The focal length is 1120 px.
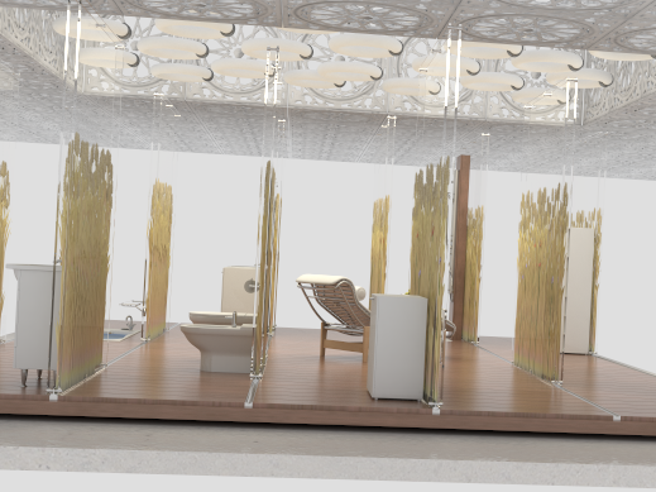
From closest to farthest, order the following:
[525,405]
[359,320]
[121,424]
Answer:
1. [121,424]
2. [525,405]
3. [359,320]

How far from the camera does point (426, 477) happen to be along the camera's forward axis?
21.4ft

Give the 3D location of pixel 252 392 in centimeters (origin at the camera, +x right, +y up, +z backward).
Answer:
(-54, -105, -807)

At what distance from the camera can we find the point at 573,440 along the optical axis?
24.4 feet

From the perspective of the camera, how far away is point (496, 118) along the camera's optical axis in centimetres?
1395

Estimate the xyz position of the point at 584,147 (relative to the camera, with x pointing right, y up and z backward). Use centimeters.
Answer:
(314, 121, -1354)

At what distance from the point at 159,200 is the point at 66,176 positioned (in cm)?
465

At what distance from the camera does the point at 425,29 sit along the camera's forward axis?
874 centimetres

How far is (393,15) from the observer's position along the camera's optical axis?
8297mm

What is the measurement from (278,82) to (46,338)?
2.95m

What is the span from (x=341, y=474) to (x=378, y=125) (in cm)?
917

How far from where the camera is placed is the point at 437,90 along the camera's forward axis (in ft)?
26.2

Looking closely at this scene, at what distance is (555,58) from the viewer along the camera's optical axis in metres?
10.8

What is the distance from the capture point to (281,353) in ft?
37.0

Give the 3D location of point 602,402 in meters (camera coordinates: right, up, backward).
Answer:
(2.05, -1.17, -8.25)

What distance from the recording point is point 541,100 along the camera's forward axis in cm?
1032

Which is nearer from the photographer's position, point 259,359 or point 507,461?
point 507,461

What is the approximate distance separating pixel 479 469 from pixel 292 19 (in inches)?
154

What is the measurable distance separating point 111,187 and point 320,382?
2247 mm

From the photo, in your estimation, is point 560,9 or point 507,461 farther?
point 560,9

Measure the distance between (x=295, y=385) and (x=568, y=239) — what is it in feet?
8.62

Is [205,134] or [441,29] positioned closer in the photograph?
[441,29]

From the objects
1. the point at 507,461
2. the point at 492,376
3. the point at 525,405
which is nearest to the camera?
the point at 507,461
